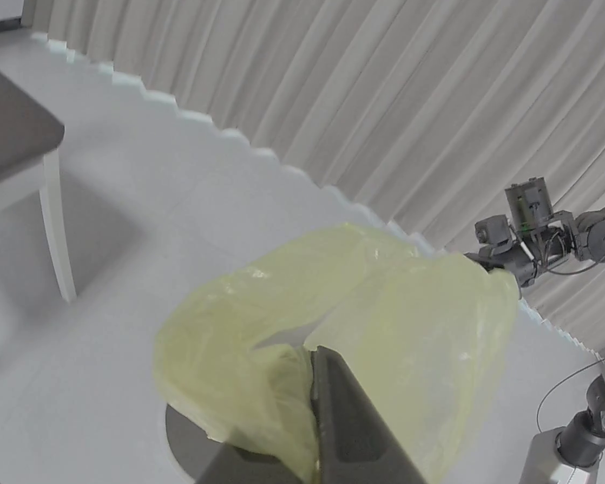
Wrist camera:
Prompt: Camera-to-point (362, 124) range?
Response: Approximately 118.1 centimetres.

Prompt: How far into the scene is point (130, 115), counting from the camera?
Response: Approximately 104.5 centimetres.

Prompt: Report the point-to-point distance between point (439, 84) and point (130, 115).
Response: Approximately 136.0 centimetres.

